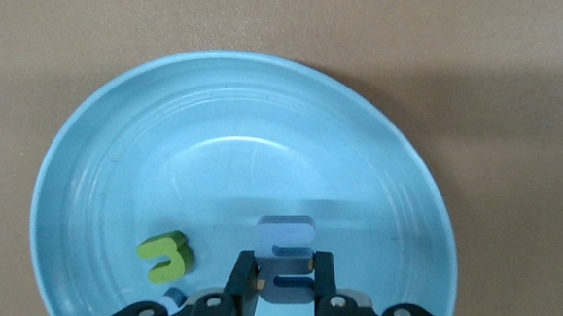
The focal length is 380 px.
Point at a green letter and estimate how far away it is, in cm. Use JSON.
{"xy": [181, 260], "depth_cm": 18.9}
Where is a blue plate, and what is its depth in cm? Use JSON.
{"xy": [237, 132], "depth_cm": 18.0}
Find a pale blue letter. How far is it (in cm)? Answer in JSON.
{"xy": [285, 233], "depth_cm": 15.1}
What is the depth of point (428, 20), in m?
0.165
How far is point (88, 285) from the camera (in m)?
0.200
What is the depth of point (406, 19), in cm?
16.6
